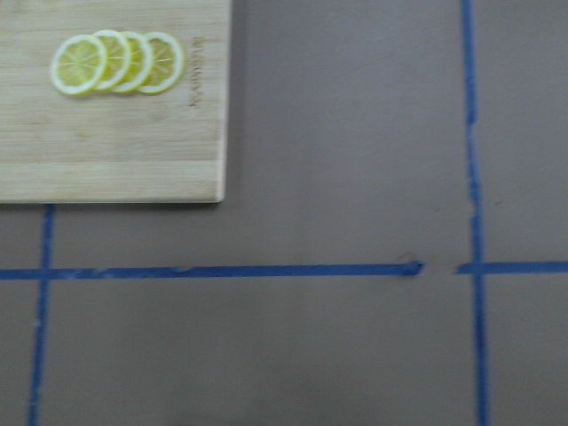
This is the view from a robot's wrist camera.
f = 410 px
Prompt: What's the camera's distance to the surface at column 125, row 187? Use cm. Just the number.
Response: 37

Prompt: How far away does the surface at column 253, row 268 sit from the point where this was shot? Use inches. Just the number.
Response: 15

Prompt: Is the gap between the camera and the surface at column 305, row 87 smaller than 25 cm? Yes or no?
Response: no

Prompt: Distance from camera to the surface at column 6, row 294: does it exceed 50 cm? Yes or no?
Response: no

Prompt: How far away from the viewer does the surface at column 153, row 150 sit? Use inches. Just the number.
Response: 15

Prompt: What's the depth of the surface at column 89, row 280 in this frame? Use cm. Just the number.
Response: 38

